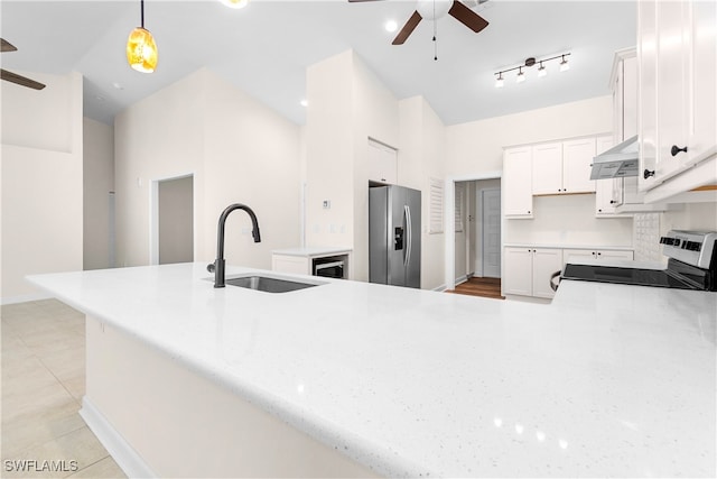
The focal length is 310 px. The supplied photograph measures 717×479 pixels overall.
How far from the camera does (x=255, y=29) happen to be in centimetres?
364

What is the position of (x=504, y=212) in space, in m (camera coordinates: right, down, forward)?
(2.25, -0.41, 4.80)

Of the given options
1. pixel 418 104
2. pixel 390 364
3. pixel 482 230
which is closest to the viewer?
pixel 390 364

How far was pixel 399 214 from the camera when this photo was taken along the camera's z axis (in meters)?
4.02

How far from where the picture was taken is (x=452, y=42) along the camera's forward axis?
3447 millimetres

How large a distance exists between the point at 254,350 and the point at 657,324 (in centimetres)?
108

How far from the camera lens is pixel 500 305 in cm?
106

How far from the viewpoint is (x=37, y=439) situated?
1.74 meters

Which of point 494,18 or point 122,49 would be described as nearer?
point 494,18

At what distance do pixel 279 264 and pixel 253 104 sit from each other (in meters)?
3.34

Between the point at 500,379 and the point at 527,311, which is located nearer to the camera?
the point at 500,379

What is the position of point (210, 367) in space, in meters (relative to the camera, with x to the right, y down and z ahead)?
(-0.30, 0.26, 0.63)

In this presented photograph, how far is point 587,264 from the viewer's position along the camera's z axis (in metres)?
2.18

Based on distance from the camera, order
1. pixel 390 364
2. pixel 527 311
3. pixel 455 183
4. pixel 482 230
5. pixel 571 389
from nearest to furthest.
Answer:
1. pixel 571 389
2. pixel 390 364
3. pixel 527 311
4. pixel 455 183
5. pixel 482 230

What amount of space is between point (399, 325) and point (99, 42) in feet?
19.0

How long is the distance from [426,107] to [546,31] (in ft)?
5.99

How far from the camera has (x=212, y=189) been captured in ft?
15.2

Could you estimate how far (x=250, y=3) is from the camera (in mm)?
3273

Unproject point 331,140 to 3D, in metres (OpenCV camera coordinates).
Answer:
(-0.35, -1.26, 3.98)

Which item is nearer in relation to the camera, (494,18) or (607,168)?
(607,168)

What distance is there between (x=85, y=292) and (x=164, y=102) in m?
5.12

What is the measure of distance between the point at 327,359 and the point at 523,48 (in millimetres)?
4166

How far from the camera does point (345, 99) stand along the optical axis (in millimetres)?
3812
